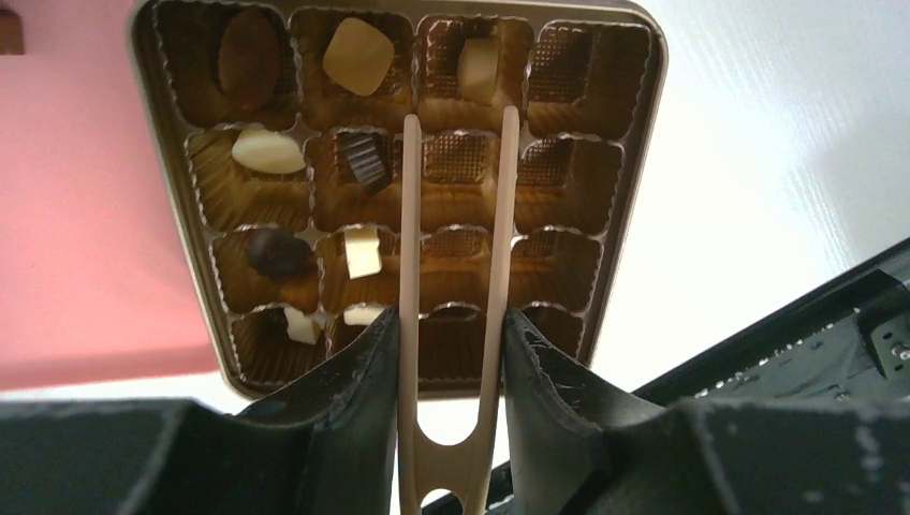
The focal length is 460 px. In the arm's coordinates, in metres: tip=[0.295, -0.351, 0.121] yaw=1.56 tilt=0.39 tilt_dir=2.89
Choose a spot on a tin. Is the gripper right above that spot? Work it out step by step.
Tin: pixel (636, 161)
Going straight down, the gripper lands at: (436, 215)
Error right in the picture ≈ 0.079 m
Error up in the picture ≈ 0.034 m
Picture right, in the arm's axes = (cos(yaw), sin(yaw)) = (cos(1.56), sin(1.56)) = (0.011, 1.000)
Picture up, in the arm's axes = (-sin(yaw), cos(yaw)) = (-1.000, 0.011)
Move = error right × picture right + error up × picture up = 0.079 × (0.011, 1.000) + 0.034 × (-1.000, 0.011) = (-0.033, 0.079) m
Target = tip + move = (0.295, -0.351) + (-0.033, 0.079) = (0.262, -0.272) m
Length of the move = √((-0.033)² + 0.079²) = 0.086 m
Lined up (within 0.02 m)? 0.086 ≥ 0.02, so no
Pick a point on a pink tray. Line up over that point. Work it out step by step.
Pink tray: pixel (65, 215)
Going straight down, the gripper lands at: (436, 215)
Error right in the picture ≈ -0.183 m
Error up in the picture ≈ -0.002 m
Picture right, in the arm's axes = (cos(yaw), sin(yaw)) = (cos(1.56), sin(1.56)) = (0.011, 1.000)
Picture up, in the arm's axes = (-sin(yaw), cos(yaw)) = (-1.000, 0.011)
Move = error right × picture right + error up × picture up = -0.183 × (0.011, 1.000) + (-0.002) × (-1.000, 0.011) = (0.000, -0.183) m
Target = tip + move = (0.295, -0.351) + (0.000, -0.183) = (0.295, -0.534) m
Length of the move = √(0.000² + (-0.183)²) = 0.183 m
Lined up before moving (within 0.02 m)? 0.183 ≥ 0.02, so no
